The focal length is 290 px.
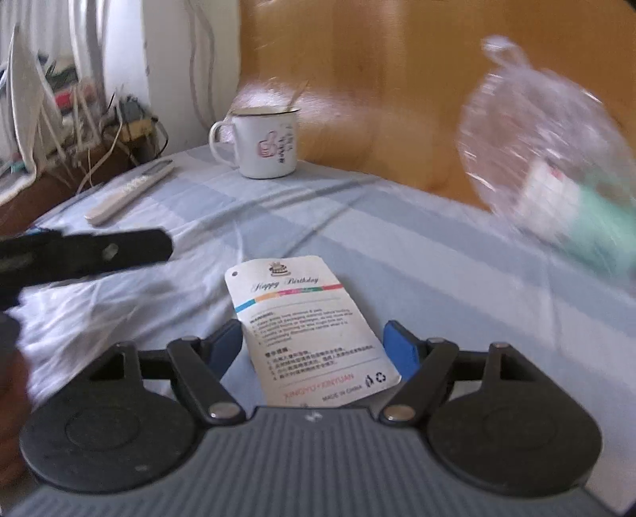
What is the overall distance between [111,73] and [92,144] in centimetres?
32.8

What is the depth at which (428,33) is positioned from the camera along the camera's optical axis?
285mm

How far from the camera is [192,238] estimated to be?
10.00 inches

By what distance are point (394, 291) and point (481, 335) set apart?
67mm

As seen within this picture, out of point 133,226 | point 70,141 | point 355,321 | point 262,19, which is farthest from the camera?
point 70,141

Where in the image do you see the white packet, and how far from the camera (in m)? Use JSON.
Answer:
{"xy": [306, 330], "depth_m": 0.143}

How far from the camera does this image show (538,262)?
0.221 metres

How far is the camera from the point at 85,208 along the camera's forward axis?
0.332m

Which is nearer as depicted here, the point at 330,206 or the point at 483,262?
the point at 483,262

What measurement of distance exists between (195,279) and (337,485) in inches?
7.77

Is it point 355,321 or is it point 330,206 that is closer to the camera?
point 355,321

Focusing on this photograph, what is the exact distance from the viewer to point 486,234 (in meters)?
0.260

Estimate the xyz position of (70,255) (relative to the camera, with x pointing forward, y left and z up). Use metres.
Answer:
(0.081, 0.086, 0.000)

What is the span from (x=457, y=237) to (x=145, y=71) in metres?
0.683

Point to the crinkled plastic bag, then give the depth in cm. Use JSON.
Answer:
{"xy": [545, 159], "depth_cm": 22.4}

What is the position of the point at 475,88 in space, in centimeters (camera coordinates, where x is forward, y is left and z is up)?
(29.1, -21.0, 21.4)

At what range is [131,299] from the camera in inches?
7.47

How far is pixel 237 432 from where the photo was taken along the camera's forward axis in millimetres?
50

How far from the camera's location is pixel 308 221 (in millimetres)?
276
